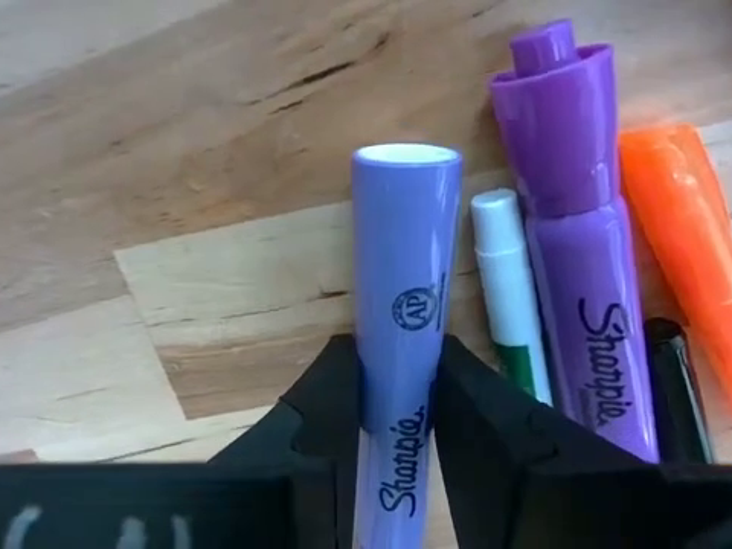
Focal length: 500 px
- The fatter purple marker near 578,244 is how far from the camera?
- 0.078 meters
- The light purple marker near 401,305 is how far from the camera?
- 0.082 meters
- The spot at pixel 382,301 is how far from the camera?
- 0.082 meters
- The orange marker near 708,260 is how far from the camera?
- 0.081 meters
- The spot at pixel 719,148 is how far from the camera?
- 0.080 meters
